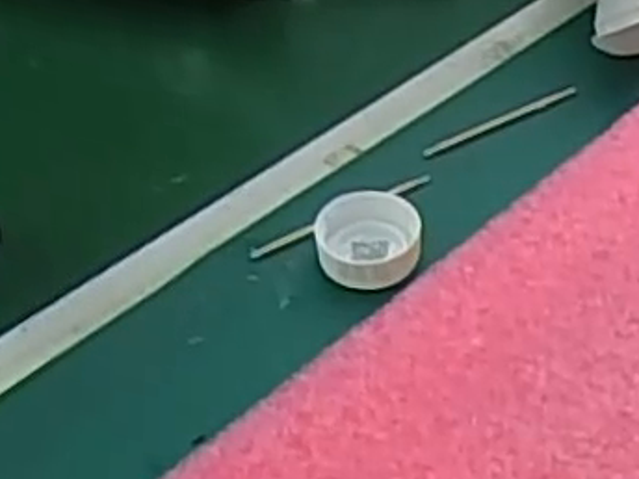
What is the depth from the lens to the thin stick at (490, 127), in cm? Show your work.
Edges: (422, 155), (576, 88)
Real span across the line of sight ≈ 5.6 cm
Span in pixels = sqrt((576 - 422)^2 + (155 - 88)^2) = 168 px
Focal length ≈ 1190 px
Depth = focal length * real span / span in pixels = 1190 * 5.6 / 168 = 39.7 cm
